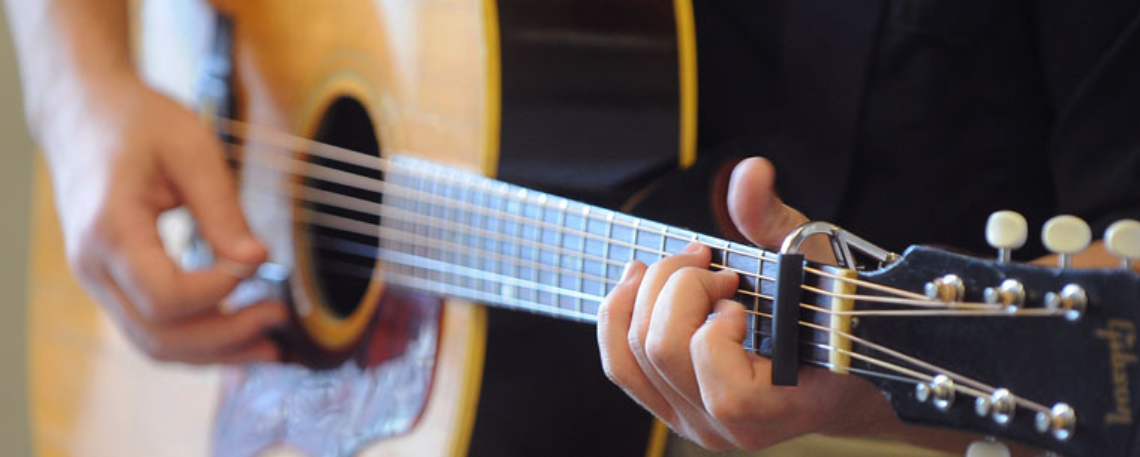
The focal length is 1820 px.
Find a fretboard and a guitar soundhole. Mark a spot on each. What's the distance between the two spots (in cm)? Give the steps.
Fretboard: pixel (529, 244), depth ≈ 74.0 cm
Guitar soundhole: pixel (339, 215), depth ≈ 88.6 cm
Difference across the image ≈ 9.7 cm
Depth difference = 88.6 − 74.0 = 14.6 cm
Distance = √(difference across the image² + depth difference²) = √(9.7² + 14.6²) = 17.5 cm
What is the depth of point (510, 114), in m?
0.784
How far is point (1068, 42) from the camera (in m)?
0.754
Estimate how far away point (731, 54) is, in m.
0.793
